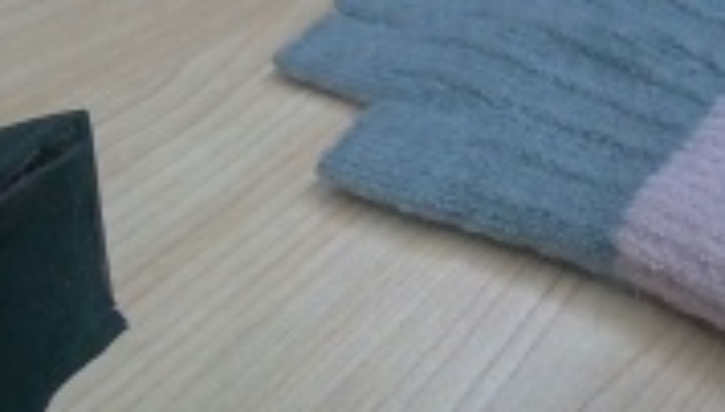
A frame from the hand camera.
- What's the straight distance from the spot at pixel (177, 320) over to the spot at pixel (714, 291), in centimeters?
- 9.7cm.
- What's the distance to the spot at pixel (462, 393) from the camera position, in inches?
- 6.0in.
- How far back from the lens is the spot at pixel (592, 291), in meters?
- 0.163m.
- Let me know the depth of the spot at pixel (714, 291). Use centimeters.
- 14.4cm.
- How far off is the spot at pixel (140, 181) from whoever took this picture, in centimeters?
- 20.3cm.
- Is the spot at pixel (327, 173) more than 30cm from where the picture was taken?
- No.
